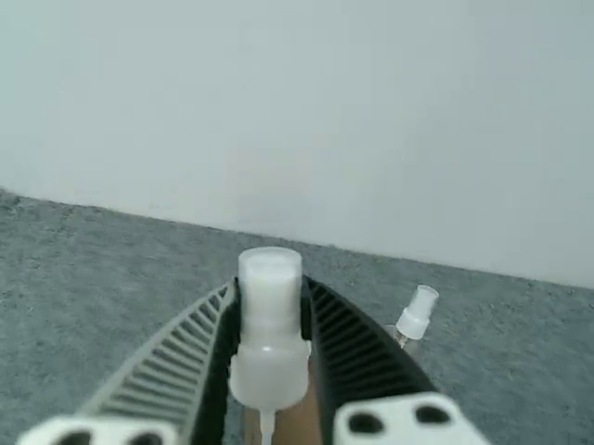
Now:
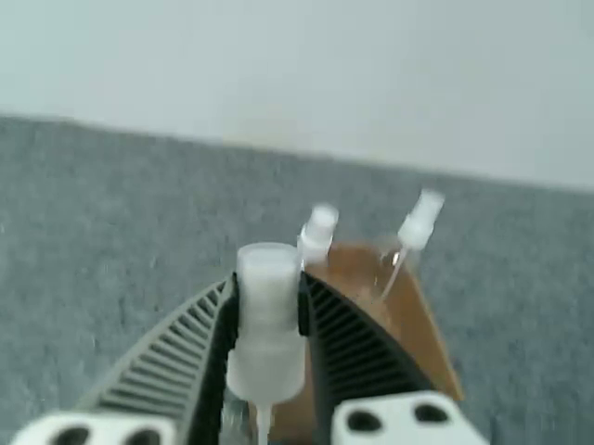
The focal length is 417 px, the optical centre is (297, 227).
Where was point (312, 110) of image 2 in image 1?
[319, 204]
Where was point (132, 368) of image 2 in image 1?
on the gripper
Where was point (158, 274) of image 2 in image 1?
hidden
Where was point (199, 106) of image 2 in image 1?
[216, 196]
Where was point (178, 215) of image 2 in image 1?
[190, 297]
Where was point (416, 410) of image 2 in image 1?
on the gripper
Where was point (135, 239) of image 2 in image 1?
[149, 319]
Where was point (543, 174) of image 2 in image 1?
[538, 270]
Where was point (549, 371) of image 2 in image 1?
out of view
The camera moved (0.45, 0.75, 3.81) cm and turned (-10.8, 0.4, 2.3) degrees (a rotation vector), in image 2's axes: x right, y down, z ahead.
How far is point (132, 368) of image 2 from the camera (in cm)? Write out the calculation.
Same point in image 1: it moves with the camera, so can't triangulate
Depth: about 9.0 cm
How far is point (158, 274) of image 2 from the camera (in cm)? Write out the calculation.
Same point in image 1: hidden, so can't triangulate
Depth: about 43.5 cm
